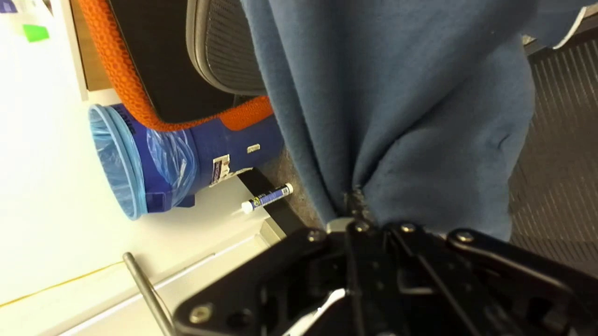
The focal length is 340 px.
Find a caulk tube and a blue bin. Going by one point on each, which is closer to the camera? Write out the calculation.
Caulk tube: at (268, 198), depth ≈ 181.3 cm
Blue bin: at (206, 153), depth ≈ 148.1 cm
Compare the depths: 148.1 < 181.3
Answer: blue bin
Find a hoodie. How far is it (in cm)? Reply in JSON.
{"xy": [397, 116], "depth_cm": 14.2}
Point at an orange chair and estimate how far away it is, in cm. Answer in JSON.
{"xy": [110, 56], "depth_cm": 67.1}
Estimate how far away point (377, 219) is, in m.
0.14
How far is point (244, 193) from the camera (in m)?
1.89
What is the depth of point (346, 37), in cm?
15.3
